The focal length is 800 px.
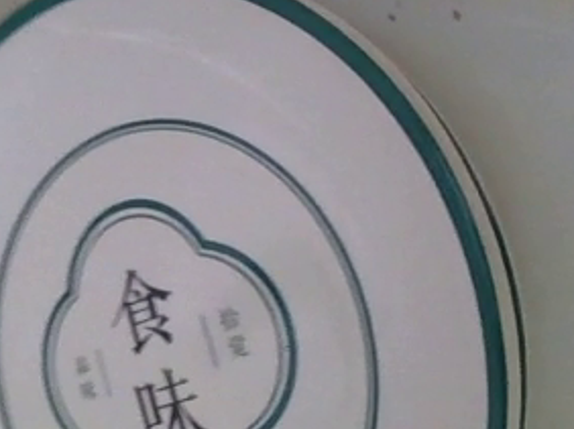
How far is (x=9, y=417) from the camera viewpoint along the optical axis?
208 mm

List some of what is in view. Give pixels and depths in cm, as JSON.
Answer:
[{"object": "green-rimmed plate", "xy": [200, 332], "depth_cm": 18.3}]

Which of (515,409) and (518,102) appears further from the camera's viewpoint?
(518,102)

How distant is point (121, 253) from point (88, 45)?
1.99 inches

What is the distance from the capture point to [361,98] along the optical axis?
0.156 meters

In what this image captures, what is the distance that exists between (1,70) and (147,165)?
5.1cm

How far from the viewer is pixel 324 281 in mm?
165

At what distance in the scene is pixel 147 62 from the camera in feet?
0.591

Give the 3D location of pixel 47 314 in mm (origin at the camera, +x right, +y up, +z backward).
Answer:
(-61, -25, -202)

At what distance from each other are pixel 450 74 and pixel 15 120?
4.27 inches

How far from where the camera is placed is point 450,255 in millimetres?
151

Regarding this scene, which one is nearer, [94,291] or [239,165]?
[239,165]

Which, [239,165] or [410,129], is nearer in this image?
[410,129]

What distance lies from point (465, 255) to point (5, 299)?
12.1cm

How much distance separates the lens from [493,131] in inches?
6.99

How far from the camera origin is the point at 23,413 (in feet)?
0.679

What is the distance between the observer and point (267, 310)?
173 mm

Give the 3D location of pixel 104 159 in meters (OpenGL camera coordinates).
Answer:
(-0.044, 0.013, -0.191)
